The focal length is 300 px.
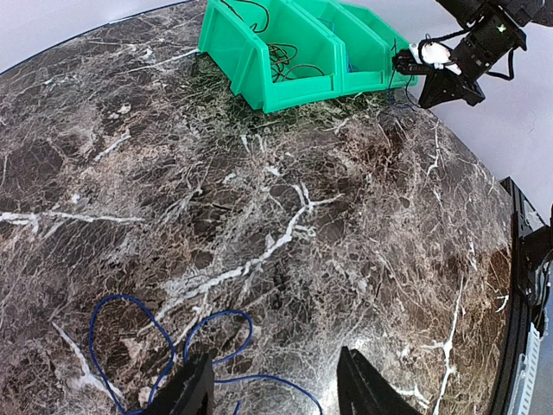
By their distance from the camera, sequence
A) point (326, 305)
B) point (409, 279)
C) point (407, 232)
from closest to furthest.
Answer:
point (326, 305)
point (409, 279)
point (407, 232)

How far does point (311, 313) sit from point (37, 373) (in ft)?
0.705

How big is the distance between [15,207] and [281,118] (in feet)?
0.931

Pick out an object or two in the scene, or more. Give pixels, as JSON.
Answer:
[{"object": "looped thin blue wire", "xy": [130, 332]}]

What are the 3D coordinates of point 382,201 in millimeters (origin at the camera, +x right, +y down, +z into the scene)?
(128, -9, 320)

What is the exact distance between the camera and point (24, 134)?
0.210 metres

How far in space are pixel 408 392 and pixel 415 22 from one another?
62.0 cm

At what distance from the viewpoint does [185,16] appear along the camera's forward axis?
381 millimetres

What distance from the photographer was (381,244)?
0.289 metres

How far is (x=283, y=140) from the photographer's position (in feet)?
1.021

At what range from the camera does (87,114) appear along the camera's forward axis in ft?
0.805

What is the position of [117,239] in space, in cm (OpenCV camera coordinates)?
(-11.6, 2.3, 20.4)

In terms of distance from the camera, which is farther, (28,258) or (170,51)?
(170,51)

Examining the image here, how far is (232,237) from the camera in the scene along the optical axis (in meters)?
0.239

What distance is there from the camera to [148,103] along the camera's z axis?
0.905 ft

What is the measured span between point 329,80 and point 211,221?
0.222 metres

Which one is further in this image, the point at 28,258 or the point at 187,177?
the point at 187,177

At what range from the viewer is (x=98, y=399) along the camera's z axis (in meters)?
0.146
